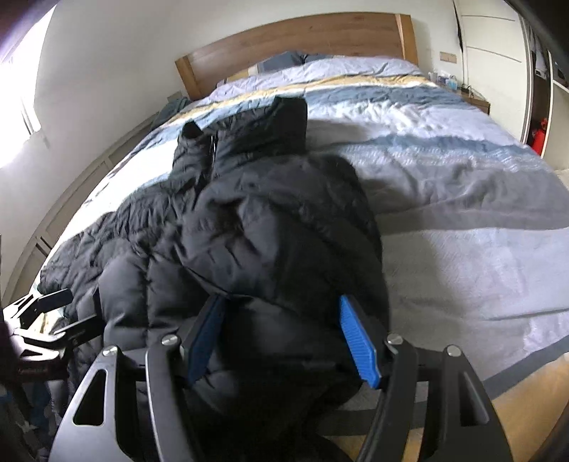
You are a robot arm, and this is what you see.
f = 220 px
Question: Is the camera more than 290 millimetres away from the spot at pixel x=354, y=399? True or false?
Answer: false

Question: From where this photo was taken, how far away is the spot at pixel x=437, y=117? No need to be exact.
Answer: 423 millimetres

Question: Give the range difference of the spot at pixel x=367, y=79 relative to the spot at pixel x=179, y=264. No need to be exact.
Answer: 708 millimetres

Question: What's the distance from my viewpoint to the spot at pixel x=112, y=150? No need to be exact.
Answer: 1239 millimetres

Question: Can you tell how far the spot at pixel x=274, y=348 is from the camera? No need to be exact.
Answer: 99 millimetres

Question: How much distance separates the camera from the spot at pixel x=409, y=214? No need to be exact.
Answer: 230 millimetres

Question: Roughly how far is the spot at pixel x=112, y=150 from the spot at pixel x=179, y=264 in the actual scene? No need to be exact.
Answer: 1842 millimetres

